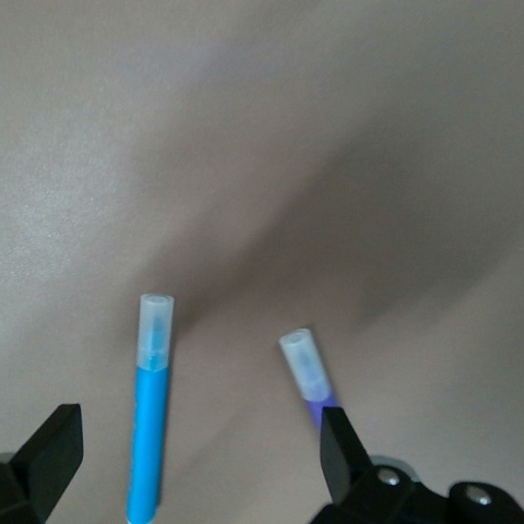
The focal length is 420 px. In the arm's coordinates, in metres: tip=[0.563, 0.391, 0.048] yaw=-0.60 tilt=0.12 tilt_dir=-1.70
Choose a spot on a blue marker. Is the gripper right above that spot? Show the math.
Blue marker: at (155, 306)
Going straight down, the gripper lands at: (206, 357)
Offset right in the image ≈ -0.024 m
Offset up in the image ≈ 0.030 m
Image right, in the arm's axes = (cos(yaw), sin(yaw)) = (cos(-0.60), sin(-0.60)) = (0.825, -0.565)
Image up, in the arm's axes = (-sin(yaw), cos(yaw)) = (0.565, 0.825)
Move = offset right · image right + offset up · image up = -0.024 · (0.825, -0.565) + 0.030 · (0.565, 0.825) = (-0.003, 0.038) m
Target = tip + move = (0.563, 0.391) + (-0.003, 0.038) = (0.560, 0.429) m
Distance to move = √((-0.003)² + 0.038²) = 0.038 m
Lined up (within 0.02 m)? 0.038 ≥ 0.02, so no
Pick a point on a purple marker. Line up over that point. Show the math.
Purple marker: at (298, 344)
Going straight down, the gripper lands at: (206, 357)
Offset right in the image ≈ 0.047 m
Offset up in the image ≈ 0.008 m
Image right, in the arm's axes = (cos(yaw), sin(yaw)) = (cos(-0.60), sin(-0.60)) = (0.825, -0.565)
Image up, in the arm's axes = (-sin(yaw), cos(yaw)) = (0.565, 0.825)
Move = offset right · image right + offset up · image up = 0.047 · (0.825, -0.565) + 0.008 · (0.565, 0.825) = (0.043, -0.020) m
Target = tip + move = (0.563, 0.391) + (0.043, -0.020) = (0.606, 0.371) m
Distance to move = √(0.043² + (-0.020)²) = 0.047 m
Lined up before moving (within 0.02 m)? 0.047 ≥ 0.02, so no
